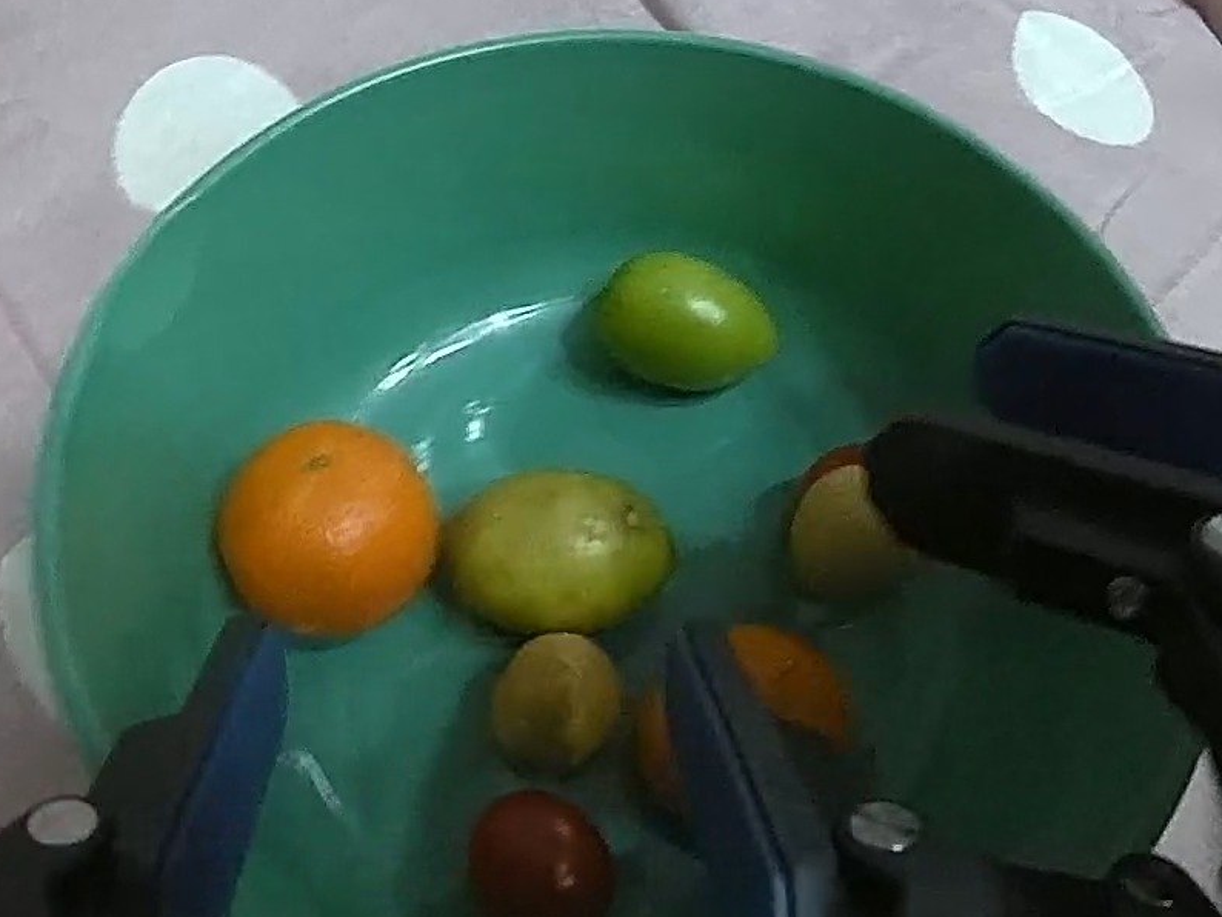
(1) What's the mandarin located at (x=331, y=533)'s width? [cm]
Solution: 4.4 cm
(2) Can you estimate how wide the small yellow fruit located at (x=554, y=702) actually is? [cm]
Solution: 2.6 cm
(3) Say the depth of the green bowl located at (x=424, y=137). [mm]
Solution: 206 mm
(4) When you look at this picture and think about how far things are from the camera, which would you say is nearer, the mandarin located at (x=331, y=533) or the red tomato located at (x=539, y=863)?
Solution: the red tomato
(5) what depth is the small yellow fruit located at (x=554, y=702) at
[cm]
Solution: 17.4 cm
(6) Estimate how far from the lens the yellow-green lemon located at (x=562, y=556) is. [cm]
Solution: 18.1 cm
